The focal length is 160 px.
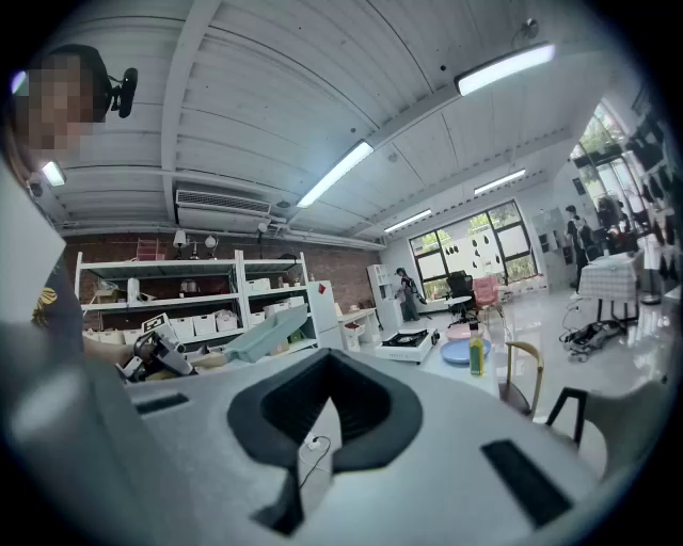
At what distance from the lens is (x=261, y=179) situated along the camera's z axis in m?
2.05

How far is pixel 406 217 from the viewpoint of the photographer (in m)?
4.40

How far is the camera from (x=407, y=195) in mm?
3261

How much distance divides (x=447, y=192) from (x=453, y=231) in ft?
5.99

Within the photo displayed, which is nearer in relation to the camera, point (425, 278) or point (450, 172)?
point (450, 172)

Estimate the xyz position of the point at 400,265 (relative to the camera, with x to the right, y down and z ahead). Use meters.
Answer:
(2.297, -0.291, 5.592)

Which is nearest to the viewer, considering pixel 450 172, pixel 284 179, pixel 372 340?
pixel 284 179

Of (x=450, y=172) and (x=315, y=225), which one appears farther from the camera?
(x=315, y=225)

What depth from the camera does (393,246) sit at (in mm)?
5774

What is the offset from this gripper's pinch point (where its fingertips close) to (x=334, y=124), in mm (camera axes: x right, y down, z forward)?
(-21, -1742, 1338)

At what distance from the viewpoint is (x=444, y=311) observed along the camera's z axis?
14.561 feet

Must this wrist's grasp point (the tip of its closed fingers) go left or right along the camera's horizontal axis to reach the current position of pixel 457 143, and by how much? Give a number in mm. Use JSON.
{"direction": "right", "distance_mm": 1898}

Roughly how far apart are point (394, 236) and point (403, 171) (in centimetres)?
340.2

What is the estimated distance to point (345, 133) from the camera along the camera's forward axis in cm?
159.6

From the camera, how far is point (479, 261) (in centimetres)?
406.5

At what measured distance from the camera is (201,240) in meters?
2.25

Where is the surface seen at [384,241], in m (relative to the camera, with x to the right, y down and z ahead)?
(1.786, -1.185, 5.854)

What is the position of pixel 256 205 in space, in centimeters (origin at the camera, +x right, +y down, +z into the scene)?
(-123.9, -104.7, 223.4)

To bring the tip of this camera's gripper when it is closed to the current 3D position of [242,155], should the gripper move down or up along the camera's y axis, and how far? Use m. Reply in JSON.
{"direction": "up", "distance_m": 1.497}

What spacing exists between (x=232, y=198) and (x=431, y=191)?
3.77 metres

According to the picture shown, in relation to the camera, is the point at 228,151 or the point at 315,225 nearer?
the point at 228,151

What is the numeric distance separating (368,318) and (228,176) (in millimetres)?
3885

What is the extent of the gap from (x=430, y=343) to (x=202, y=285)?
294.9cm

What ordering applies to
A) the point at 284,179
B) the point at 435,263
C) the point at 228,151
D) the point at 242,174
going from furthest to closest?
1. the point at 435,263
2. the point at 284,179
3. the point at 242,174
4. the point at 228,151

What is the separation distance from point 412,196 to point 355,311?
3.12 meters

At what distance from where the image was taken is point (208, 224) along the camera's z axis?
2123mm

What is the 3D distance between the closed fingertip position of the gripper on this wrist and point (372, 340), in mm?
3985
